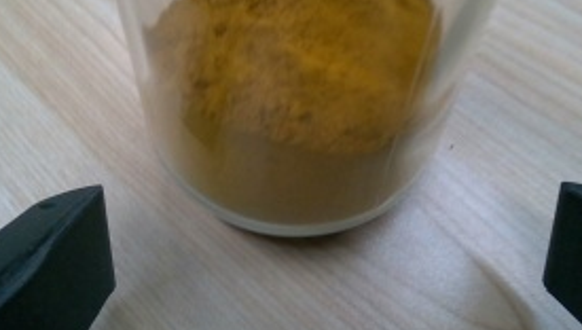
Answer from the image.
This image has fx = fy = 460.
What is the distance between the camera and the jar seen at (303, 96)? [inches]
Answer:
3.0 inches
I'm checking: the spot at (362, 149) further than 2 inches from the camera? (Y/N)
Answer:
Y
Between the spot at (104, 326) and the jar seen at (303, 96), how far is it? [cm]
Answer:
8.1 centimeters
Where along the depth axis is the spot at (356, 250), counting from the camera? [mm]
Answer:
121 millimeters
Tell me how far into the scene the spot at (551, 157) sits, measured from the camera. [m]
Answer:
0.132 meters
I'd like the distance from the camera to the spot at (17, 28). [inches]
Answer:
6.4 inches
